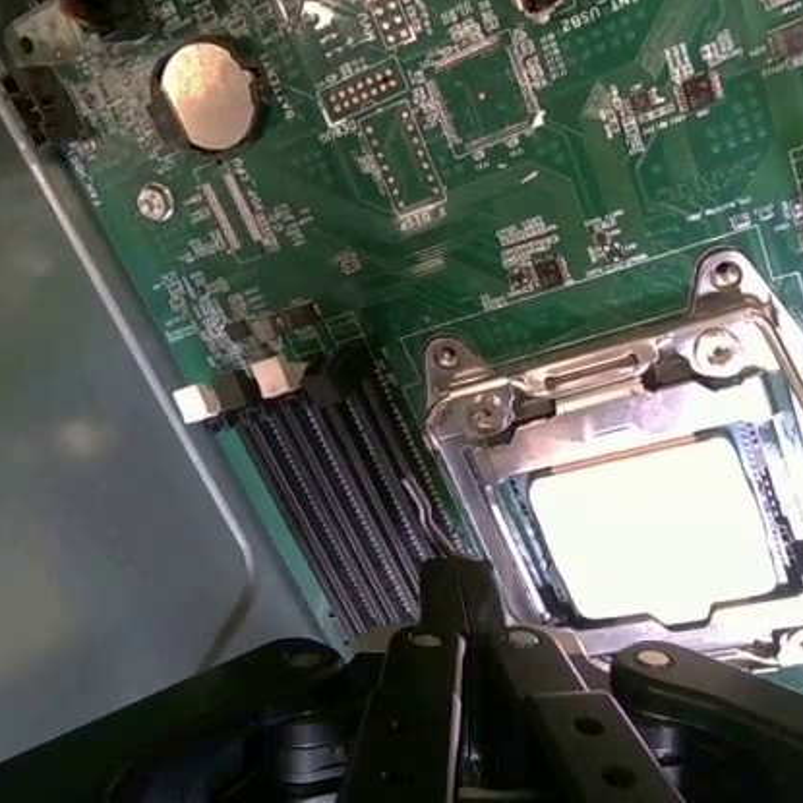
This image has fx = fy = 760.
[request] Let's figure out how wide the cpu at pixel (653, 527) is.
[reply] 42 millimeters
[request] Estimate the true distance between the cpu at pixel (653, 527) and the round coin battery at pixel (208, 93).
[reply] 124 millimeters
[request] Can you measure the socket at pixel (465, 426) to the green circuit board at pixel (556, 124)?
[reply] 63 millimeters
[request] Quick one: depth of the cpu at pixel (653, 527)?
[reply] 156 millimeters
